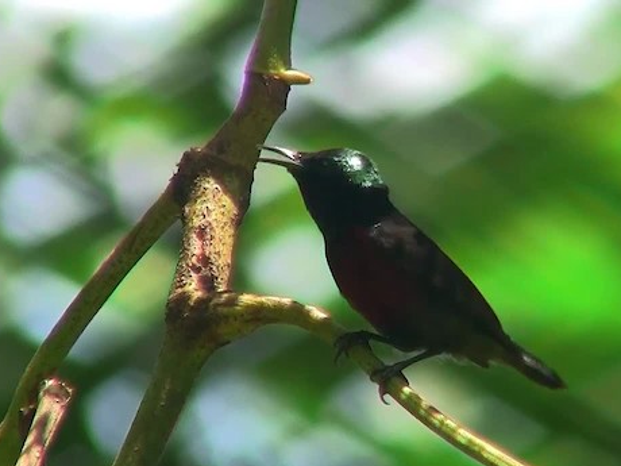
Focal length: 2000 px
1. Say the depth of the bird at pixel [397, 270].
51.8 centimetres
2. what length is the bird at pixel [397, 270]
9.6 centimetres
